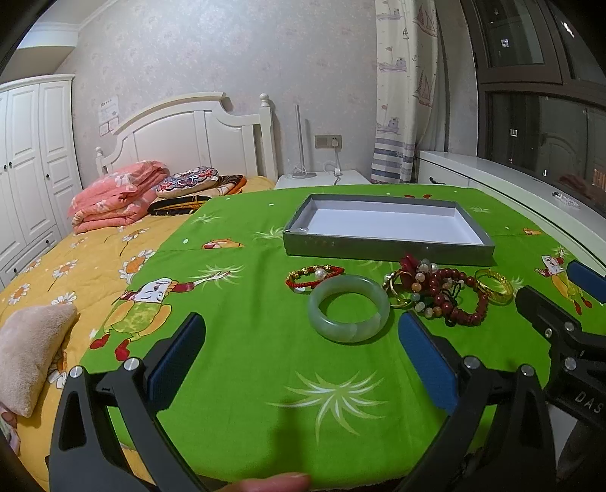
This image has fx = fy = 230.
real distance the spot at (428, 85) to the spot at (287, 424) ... 1224 millimeters.
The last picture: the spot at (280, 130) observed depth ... 1384 millimeters.
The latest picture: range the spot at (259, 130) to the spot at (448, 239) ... 1373 millimeters.
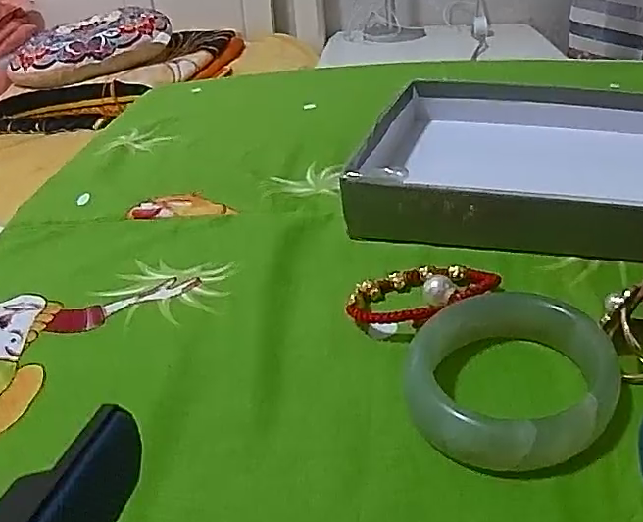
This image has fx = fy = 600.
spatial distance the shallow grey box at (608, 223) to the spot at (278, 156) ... 235 millimeters.
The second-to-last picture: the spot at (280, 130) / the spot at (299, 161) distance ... 248 millimeters.
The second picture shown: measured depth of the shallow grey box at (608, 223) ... 260 millimeters.
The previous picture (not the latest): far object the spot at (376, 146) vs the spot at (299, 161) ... The spot at (299, 161).
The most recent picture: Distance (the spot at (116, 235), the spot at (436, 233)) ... 189 millimeters.
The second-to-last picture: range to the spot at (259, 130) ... 1354 millimeters.
